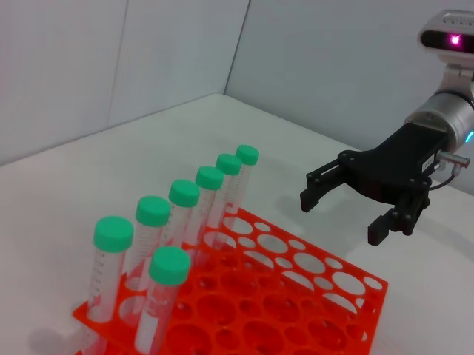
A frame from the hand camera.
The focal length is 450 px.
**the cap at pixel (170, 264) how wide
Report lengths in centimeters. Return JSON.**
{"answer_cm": 1.9}

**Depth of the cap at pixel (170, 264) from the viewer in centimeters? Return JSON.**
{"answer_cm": 23.2}

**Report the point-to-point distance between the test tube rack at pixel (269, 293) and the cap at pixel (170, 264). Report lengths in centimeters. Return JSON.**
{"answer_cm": 12.8}

